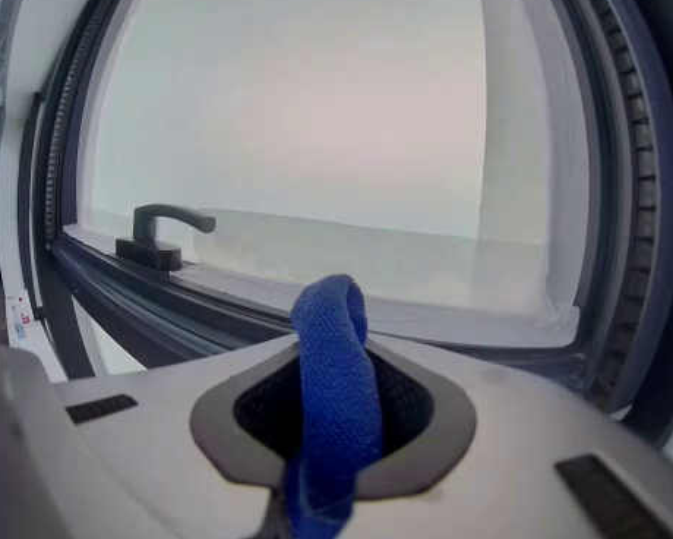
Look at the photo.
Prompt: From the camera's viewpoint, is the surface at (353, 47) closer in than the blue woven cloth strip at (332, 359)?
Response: nope

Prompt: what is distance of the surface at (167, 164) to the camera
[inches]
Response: That's 8 inches.

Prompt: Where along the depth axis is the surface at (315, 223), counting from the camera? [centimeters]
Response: It's 17 centimeters away.

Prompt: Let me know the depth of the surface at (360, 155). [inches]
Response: The camera is 6 inches from the surface at (360, 155).

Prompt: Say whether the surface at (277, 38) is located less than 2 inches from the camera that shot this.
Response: nope

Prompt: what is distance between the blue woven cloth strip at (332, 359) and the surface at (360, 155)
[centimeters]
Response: Best guess: 13 centimeters.

